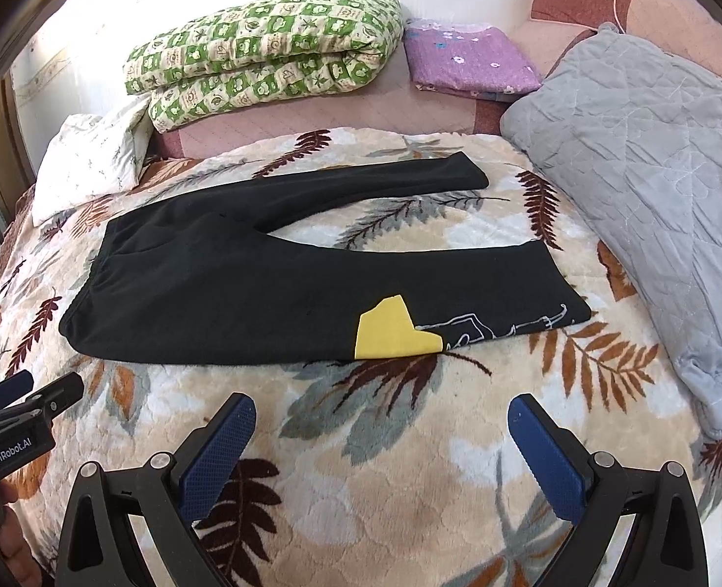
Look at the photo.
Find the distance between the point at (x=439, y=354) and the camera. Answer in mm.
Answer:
That's 203 millimeters.
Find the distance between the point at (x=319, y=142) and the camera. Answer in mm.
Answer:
That's 505 millimeters.
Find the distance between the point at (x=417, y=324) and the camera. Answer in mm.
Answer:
That's 216 millimeters.
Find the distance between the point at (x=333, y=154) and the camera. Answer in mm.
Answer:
That's 458 millimeters.
